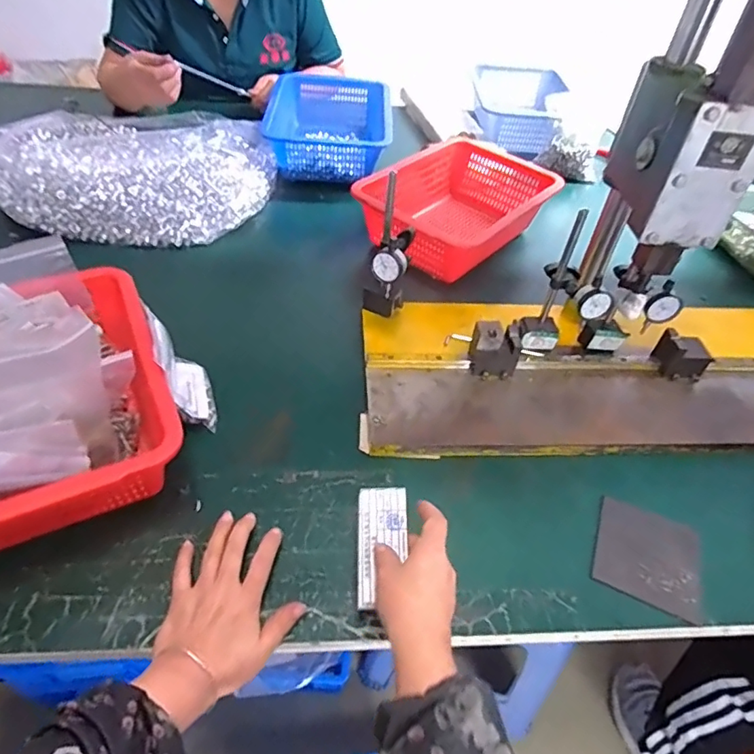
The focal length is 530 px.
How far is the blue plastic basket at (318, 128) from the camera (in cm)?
107.4
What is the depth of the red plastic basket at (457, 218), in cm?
88.4
